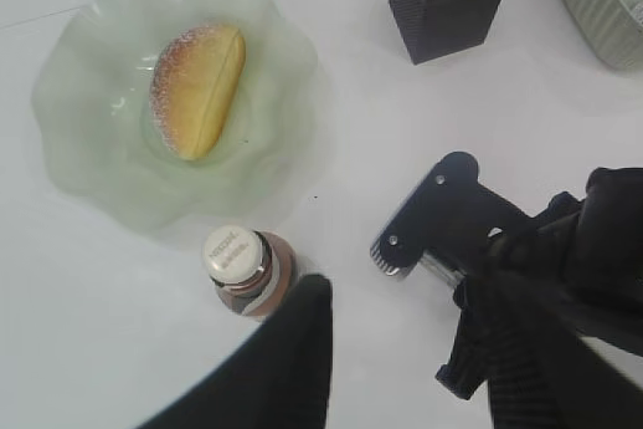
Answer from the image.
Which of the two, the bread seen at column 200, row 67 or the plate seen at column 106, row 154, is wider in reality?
the plate

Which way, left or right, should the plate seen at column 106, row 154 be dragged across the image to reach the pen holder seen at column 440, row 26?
right

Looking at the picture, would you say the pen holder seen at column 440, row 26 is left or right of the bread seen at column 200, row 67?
right

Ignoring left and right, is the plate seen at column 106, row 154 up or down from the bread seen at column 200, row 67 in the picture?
down

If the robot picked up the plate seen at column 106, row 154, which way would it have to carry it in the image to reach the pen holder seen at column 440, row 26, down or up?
up

